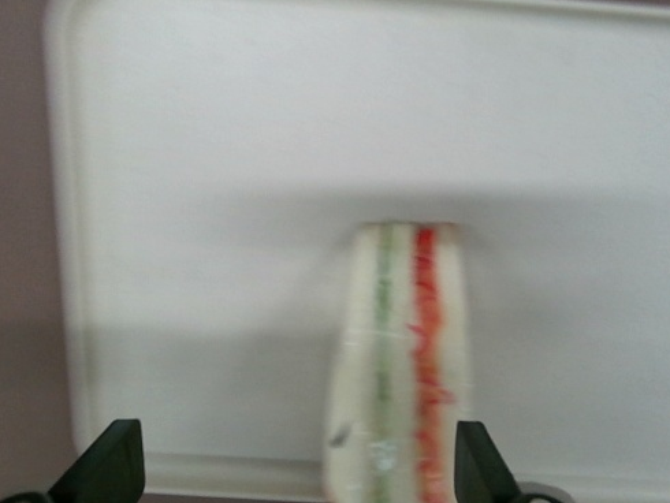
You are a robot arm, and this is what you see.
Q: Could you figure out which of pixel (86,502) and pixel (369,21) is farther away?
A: pixel (369,21)
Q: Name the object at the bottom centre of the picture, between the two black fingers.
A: A wrapped sandwich.
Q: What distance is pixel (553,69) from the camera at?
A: roughly 24.5 cm
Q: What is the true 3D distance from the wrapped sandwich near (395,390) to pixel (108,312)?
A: roughly 15.9 cm
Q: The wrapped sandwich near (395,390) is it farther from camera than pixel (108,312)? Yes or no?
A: no
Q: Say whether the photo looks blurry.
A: Yes, the photo looks blurry.
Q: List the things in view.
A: A sandwich, a white tray and black gripper fingers.
